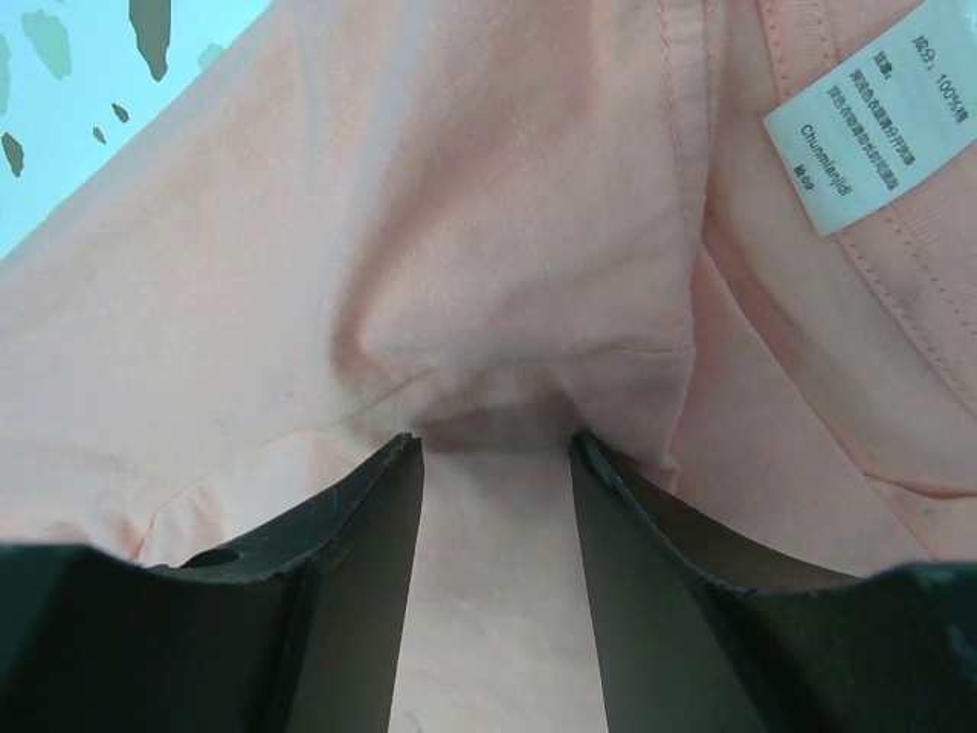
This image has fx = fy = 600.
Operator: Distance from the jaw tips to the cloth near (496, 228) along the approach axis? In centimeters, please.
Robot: About 3.0 centimeters
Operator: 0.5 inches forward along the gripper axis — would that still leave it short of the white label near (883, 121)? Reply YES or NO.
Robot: YES
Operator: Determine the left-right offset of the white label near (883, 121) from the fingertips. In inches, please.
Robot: Right 2.8 inches
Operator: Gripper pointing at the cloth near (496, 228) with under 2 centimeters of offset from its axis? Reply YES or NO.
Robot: NO
